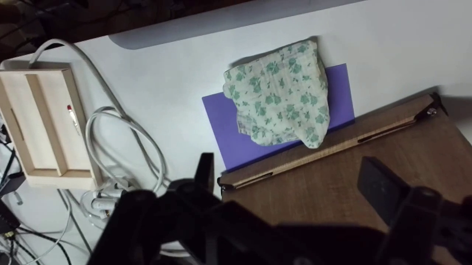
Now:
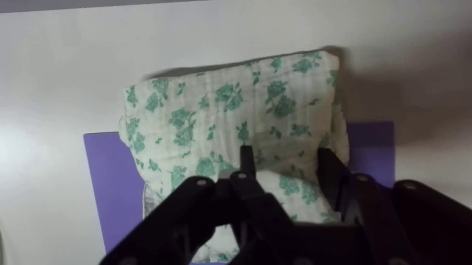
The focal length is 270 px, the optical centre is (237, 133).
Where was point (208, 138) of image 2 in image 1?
[268, 87]
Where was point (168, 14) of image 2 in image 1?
[236, 33]
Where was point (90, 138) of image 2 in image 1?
[205, 98]
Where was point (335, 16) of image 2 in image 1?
[313, 22]
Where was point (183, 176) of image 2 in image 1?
[260, 104]
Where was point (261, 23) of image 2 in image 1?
[280, 30]
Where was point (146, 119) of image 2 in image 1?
[238, 84]
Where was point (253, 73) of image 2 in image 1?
[280, 55]
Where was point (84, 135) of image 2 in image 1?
[202, 97]
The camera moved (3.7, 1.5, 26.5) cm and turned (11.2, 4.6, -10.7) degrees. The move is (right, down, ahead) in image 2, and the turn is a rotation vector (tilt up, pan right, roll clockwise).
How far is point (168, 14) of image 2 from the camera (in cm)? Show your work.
In image 1: (236, 33)
Lens distortion: small
With the camera's turn undone = (236, 33) rotated by (-11.2, -4.6, 10.7) degrees = (228, 89)
Shift in y = 89 - 14 = 75 px
Pixels from centre = 89 - 133 = -44 px
Depth = (focal length * move down - pixels from centre * move ahead) / shift = (270 * 1.5 - (-44) * 26.5) / 75 = (405 - (-1166)) / 75 = 1571 / 75 = 20.9 cm
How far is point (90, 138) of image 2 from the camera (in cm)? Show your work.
In image 1: (205, 98)
Lens distortion: small
With the camera's turn undone = (205, 98) rotated by (-11.2, -4.6, 10.7) degrees = (185, 143)
Shift in x = 185 - 90 = 95 px
Pixels from centre = 185 - 237 = -52 px
Depth = (focal length * move right - pixels from centre * move ahead) / shift = (270 * 3.7 - (-52) * 26.5) / 95 = (999 - (-1378)) / 95 = 2377 / 95 = 25.0 cm
